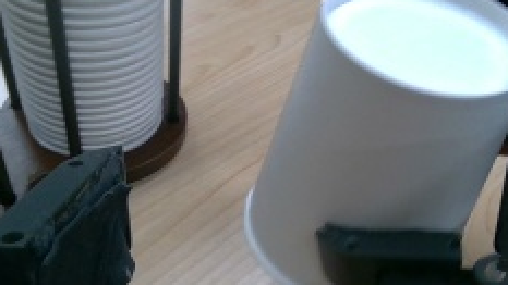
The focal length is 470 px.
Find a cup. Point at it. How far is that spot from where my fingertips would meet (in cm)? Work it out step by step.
Where the fingertips would meet: at (309, 192), depth ≈ 11.2 cm
Cup: at (408, 177), depth ≈ 13.0 cm
Forward = object depth - fingertip depth = 13.0 - 11.2 = 1.8 cm
Right of the fingertips ≈ 2.9 cm
Down from the fingertips ≈ -0.3 cm
Distance = √(forward² + right² + down²) = √(1.8² + 2.9² + (-0.3)²) = 3.4 cm
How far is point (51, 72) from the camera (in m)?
0.22
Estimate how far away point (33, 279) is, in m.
0.07
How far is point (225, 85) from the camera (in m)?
0.34
